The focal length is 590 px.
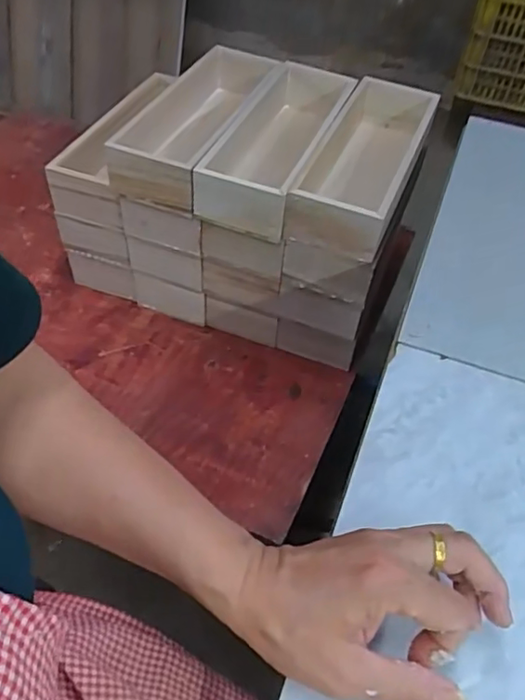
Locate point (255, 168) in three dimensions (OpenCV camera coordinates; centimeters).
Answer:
(-1.0, -23.6, 76.8)

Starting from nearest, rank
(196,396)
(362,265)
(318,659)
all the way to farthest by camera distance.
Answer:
(318,659) → (362,265) → (196,396)

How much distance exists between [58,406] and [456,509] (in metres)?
0.26

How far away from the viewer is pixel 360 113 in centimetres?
78.2

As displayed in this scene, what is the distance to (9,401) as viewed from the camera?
30.9 cm

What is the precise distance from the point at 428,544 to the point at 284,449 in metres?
0.38

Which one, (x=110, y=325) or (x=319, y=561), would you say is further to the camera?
(x=110, y=325)

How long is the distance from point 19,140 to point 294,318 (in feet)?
2.35

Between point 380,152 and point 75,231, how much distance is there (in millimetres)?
399

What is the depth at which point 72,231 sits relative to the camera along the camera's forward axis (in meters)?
0.77

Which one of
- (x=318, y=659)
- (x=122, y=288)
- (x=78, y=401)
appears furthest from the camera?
(x=122, y=288)

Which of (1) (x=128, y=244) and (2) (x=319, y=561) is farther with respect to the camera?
(1) (x=128, y=244)

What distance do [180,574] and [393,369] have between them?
236mm

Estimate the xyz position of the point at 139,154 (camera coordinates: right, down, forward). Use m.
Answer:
(-0.130, -0.206, 0.624)

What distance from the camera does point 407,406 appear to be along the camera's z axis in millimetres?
446

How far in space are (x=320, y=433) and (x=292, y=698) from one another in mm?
401

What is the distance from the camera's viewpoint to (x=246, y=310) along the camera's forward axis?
76.2 centimetres

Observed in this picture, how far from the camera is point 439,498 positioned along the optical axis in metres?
0.40

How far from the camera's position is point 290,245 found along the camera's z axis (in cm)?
64.5

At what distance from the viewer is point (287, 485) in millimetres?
659

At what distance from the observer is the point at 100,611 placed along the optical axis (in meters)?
0.37

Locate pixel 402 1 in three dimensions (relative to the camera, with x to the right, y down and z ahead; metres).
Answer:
(0.465, -1.156, 1.950)
